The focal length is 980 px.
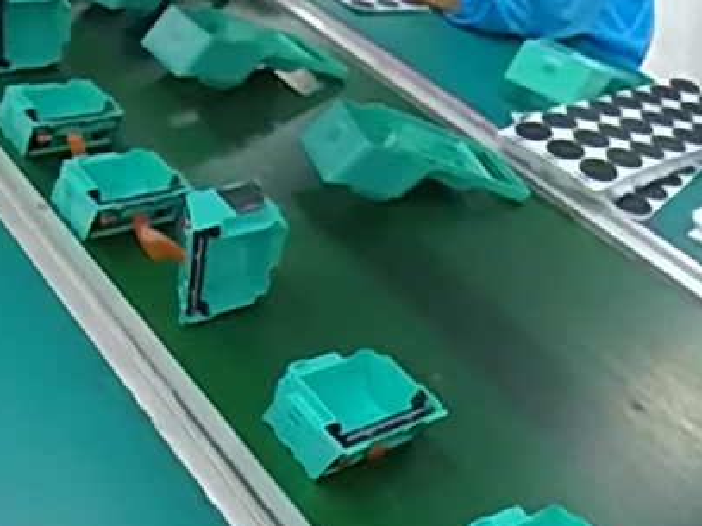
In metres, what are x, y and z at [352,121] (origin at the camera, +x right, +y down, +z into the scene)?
(0.001, -0.113, 0.798)

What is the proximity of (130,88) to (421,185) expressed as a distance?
0.966 ft

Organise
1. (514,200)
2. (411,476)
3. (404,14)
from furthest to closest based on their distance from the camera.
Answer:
1. (404,14)
2. (514,200)
3. (411,476)

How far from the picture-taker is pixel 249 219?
2.010 feet

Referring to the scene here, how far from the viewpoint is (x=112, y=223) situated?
2.243ft

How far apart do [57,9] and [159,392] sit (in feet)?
1.519

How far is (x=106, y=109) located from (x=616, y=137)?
1.492ft

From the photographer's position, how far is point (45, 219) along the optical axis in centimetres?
68.5

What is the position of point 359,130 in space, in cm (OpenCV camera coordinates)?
(0.7, -10.5, 78.7)

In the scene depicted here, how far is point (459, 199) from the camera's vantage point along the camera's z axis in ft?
2.733

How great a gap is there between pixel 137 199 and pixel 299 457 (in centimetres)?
24.5

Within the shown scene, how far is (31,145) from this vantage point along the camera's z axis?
2.461 feet

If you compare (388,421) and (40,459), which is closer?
(388,421)

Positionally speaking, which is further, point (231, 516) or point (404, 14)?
point (404, 14)

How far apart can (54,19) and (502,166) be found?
0.420m

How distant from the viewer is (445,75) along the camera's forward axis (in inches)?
44.73

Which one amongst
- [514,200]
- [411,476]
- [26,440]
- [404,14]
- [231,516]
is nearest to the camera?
[231,516]

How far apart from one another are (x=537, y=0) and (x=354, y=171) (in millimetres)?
481

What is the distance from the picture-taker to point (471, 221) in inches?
32.03

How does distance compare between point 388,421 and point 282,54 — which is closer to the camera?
point 388,421

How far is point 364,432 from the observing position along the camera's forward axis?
0.515 m

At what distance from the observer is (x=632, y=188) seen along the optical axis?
34.32 inches

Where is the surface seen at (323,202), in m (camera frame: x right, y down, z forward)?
(-0.022, -0.048, 0.781)
